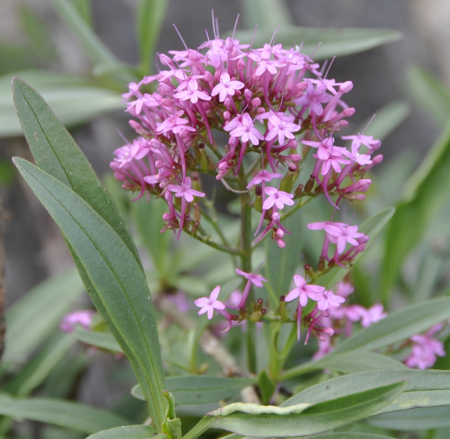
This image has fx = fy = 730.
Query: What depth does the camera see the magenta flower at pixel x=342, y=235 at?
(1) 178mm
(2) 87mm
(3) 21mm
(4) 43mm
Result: (1)
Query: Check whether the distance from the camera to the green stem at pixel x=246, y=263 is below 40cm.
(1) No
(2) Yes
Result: (2)
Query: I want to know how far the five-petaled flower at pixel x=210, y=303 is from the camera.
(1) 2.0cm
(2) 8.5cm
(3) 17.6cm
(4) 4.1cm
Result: (3)
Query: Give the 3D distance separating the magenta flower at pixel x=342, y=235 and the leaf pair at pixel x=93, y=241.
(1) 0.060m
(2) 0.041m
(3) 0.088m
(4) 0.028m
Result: (1)
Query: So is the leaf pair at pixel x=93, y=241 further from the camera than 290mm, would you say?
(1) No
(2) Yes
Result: (1)
